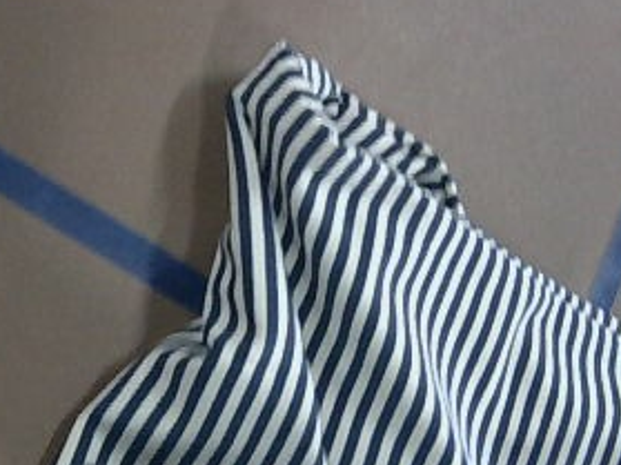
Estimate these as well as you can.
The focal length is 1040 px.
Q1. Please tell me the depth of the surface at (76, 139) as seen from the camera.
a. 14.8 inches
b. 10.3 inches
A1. b

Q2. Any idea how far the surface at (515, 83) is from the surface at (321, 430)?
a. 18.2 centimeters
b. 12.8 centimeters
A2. b

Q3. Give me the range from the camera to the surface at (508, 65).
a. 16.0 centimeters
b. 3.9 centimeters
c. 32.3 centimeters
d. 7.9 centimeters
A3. c

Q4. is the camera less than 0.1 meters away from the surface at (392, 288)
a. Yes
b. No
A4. b

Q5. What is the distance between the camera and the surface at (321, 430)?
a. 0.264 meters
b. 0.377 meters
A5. a

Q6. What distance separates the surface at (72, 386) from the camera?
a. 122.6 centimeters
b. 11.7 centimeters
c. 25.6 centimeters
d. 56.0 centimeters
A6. c

